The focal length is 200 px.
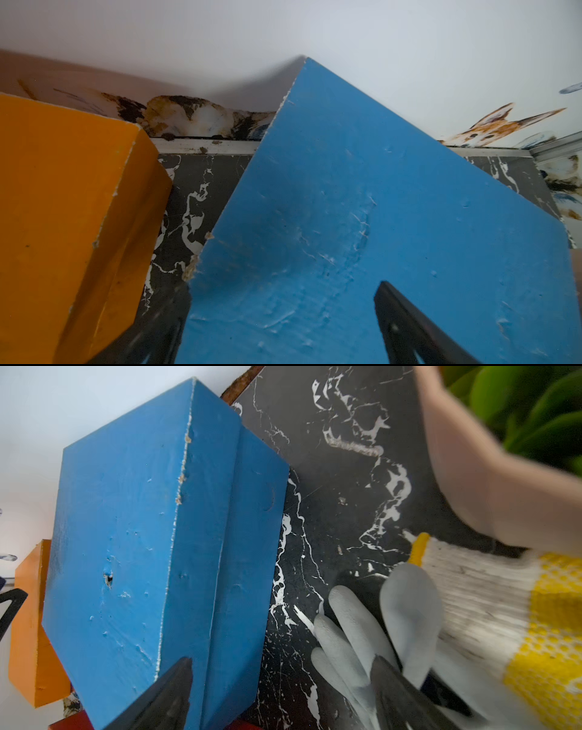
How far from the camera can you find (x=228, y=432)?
14.6cm

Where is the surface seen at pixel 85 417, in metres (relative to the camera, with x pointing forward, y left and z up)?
(0.288, 0.280, 0.177)

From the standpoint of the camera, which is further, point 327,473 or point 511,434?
point 327,473

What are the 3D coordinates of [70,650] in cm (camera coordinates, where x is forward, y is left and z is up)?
(21.1, 22.0, -9.6)

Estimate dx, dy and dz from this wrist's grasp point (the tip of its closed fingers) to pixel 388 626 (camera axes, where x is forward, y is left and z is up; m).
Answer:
(0.028, -0.064, 0.008)

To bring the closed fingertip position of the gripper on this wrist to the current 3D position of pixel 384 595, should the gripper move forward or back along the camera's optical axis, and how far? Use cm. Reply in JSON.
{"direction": "forward", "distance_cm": 2.6}

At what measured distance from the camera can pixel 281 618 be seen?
21.5 cm

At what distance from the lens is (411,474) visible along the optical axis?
160mm

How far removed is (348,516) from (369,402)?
0.096 meters

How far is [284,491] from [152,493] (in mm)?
126

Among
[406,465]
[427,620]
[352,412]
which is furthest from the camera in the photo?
[352,412]

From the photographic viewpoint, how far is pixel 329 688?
182 millimetres

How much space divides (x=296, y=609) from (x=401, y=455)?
0.157 metres

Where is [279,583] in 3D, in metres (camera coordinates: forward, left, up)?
(0.220, 0.003, -0.033)

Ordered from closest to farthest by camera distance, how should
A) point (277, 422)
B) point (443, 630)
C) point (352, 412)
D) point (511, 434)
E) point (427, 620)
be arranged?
point (511, 434), point (427, 620), point (443, 630), point (352, 412), point (277, 422)

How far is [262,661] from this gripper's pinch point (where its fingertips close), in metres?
0.145

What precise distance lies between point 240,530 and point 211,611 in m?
0.064

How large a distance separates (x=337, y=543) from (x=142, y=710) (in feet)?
0.544

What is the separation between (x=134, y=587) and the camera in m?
0.142

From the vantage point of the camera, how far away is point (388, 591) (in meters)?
0.120

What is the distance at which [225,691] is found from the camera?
7.02 inches

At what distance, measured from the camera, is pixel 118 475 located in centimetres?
17.0

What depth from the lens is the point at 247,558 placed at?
7.18 inches

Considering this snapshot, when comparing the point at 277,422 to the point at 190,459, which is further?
the point at 277,422

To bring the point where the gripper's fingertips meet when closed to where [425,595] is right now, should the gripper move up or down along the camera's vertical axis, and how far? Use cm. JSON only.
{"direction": "up", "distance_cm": 2.9}

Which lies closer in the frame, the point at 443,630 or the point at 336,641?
the point at 443,630

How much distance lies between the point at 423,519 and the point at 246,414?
0.240m
